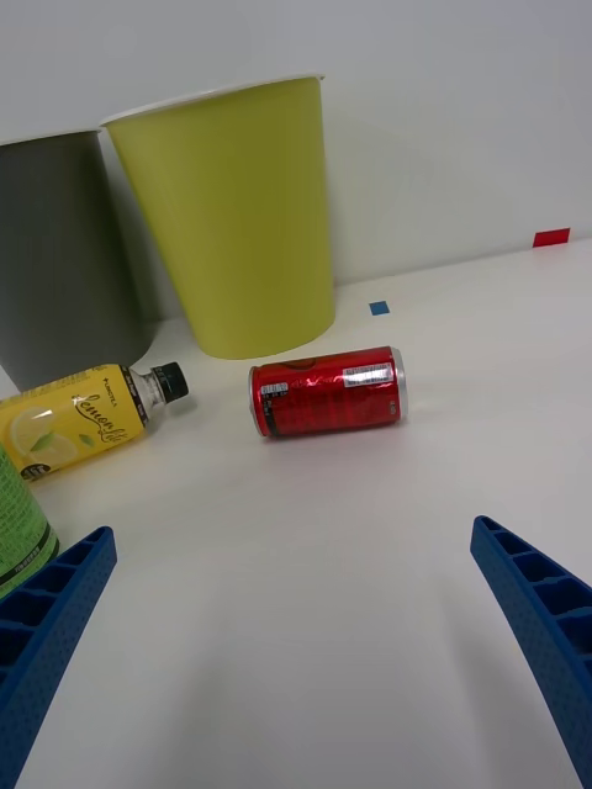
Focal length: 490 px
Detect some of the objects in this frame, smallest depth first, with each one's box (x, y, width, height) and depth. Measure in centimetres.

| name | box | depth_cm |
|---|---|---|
| red soda can | [249, 346, 158, 90] | 32.0 |
| yellow lemon drink bottle | [0, 362, 189, 119] | 35.0 |
| yellow-green bin | [102, 75, 232, 284] | 39.2 |
| dark gray bin | [0, 131, 150, 260] | 46.0 |
| blue tape piece | [369, 301, 21, 15] | 53.7 |
| red tape piece | [533, 228, 38, 20] | 61.2 |

